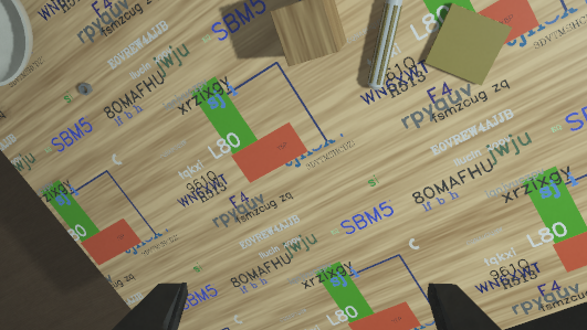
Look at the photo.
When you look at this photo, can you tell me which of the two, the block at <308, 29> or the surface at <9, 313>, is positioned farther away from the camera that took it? the surface at <9, 313>
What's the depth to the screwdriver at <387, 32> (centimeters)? around 36 centimeters
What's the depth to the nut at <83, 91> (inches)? around 18 inches
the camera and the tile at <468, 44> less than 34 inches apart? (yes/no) yes
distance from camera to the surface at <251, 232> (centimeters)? around 47 centimeters
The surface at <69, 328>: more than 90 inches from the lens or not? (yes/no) no
